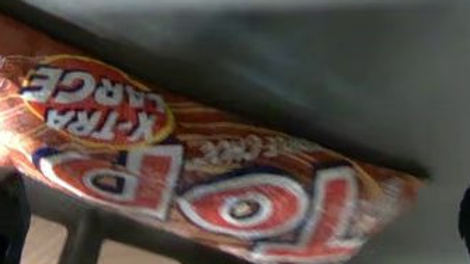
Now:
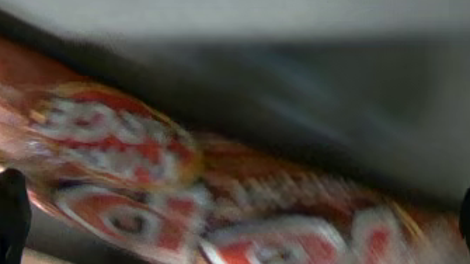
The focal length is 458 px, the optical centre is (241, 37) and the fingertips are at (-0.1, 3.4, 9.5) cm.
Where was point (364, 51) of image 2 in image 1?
[328, 18]
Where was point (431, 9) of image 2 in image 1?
out of view
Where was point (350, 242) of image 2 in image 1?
[312, 194]
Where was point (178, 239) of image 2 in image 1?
[155, 196]
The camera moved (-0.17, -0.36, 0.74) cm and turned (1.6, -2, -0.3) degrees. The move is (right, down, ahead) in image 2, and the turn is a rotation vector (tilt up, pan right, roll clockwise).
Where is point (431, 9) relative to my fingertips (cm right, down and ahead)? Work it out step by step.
In image 1: out of view, so can't triangulate
Estimated depth ~ 8.5 cm
Right of the camera = (x - centre x) * depth / focal length = (431 - 241) * 8.5 / 458 = 3.5 cm
Down from the camera = (y - centre y) * depth / focal length = (9 - 37) * 8.5 / 458 = -0.5 cm
From the fingertips = (right, down, depth) - fingertips = (3.5, -0.5, 8.5) - (-0.1, 3.4, 9.5) = (3.6, -3.9, -1.0) cm
Is that point where the fingertips would close? no
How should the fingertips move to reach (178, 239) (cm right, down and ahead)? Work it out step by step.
In image 1: (155, 196)
Lens distortion: small
With the camera's turn undone = (155, 196) rotated by (-1.6, 2, 0.3) degrees = (170, 209)
Disparity in y = 209 - 239 = -30 px
Pixels from centre = 209 - 37 = 172 px
Depth = (focal length * move down - pixels from centre * move ahead) / disparity = (458 * (-0.36) - 172 * 0.74) / (-30) = (-164.88 - 127.28) / (-30) = -292.16 / (-30) = 9.7 cm
Right of the camera = (x - centre x) * depth / focal length = (178 - 241) * 9.7 / 458 = -1.3 cm
Down from the camera = (y - centre y) * depth / focal length = (239 - 37) * 9.7 / 458 = 4.3 cm
From the fingertips = (right, down, depth) - fingertips = (-1.3, 4.3, 9.7) - (-0.1, 3.4, 9.5) = (-1.2, 0.9, 0.2) cm
Is that point where the fingertips would close? yes
